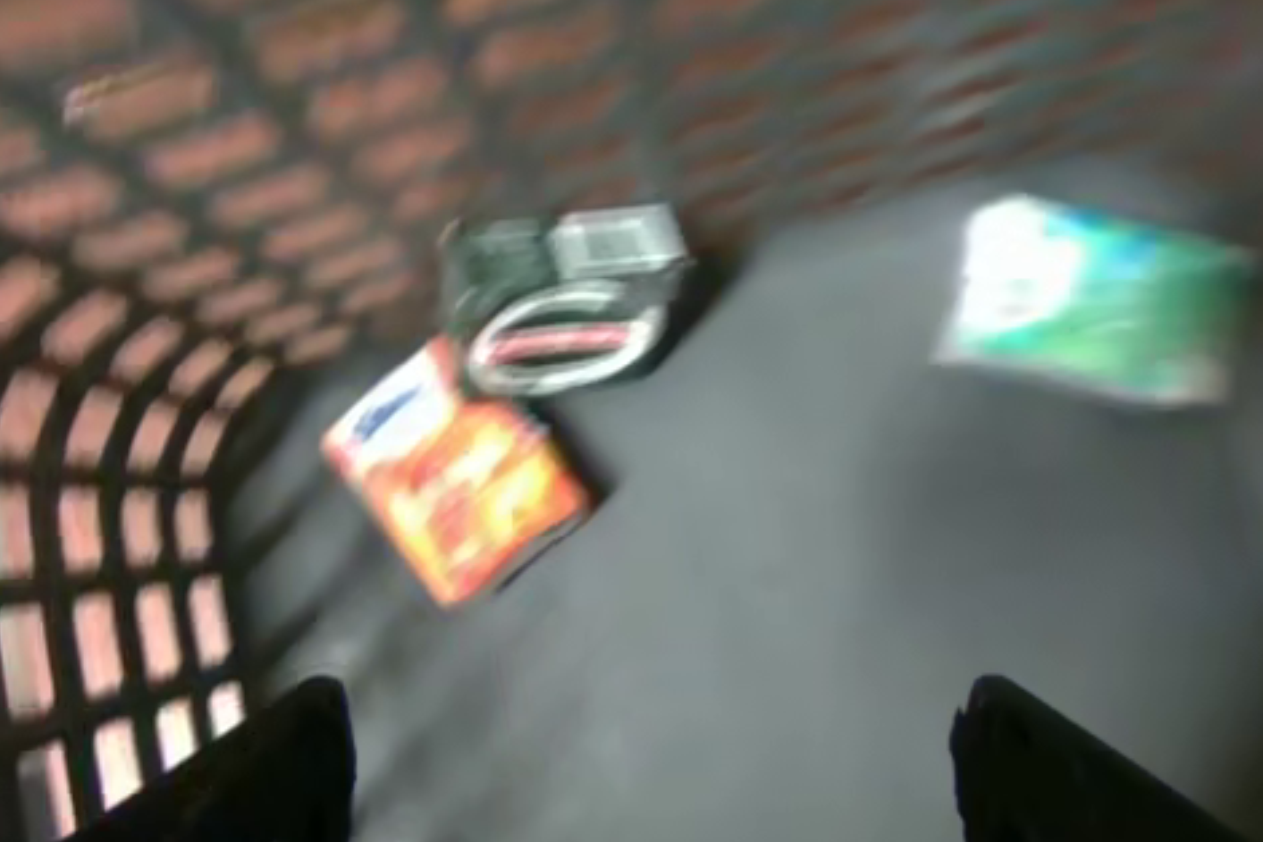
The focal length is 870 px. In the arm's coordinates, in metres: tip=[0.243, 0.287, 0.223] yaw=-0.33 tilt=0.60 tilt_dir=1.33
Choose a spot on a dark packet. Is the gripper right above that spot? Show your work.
Dark packet: pixel (567, 312)
Spot straight below the gripper: (678, 604)
Offset right in the picture ≈ -0.032 m
Offset up in the picture ≈ 0.088 m
Picture right, in the arm's axes = (cos(yaw), sin(yaw)) = (cos(-0.33), sin(-0.33)) = (0.946, -0.324)
Picture up, in the arm's axes = (-sin(yaw), cos(yaw)) = (0.324, 0.946)
Move = offset right × picture right + offset up × picture up = -0.032 × (0.946, -0.324) + 0.088 × (0.324, 0.946) = (-0.002, 0.094) m
New position = tip + move = (0.243, 0.287) + (-0.002, 0.094) = (0.241, 0.381) m
Distance to move = √((-0.002)² + 0.094²) = 0.094 m
Lined up (within 0.02 m)? 0.094 ≥ 0.02, so no
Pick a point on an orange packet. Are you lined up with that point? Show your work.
Orange packet: pixel (459, 473)
Spot straight below the gripper: (678, 604)
Offset right in the picture ≈ -0.069 m
Offset up in the picture ≈ 0.042 m
Picture right, in the arm's axes = (cos(yaw), sin(yaw)) = (cos(-0.33), sin(-0.33)) = (0.946, -0.324)
Picture up, in the arm's axes = (-sin(yaw), cos(yaw)) = (0.324, 0.946)
Move = offset right × picture right + offset up × picture up = -0.069 × (0.946, -0.324) + 0.042 × (0.324, 0.946) = (-0.052, 0.062) m
New position = tip + move = (0.243, 0.287) + (-0.052, 0.062) = (0.191, 0.349) m
Distance to move = √((-0.052)² + 0.062²) = 0.081 m
Lined up (within 0.02 m)? 0.081 ≥ 0.02, so no
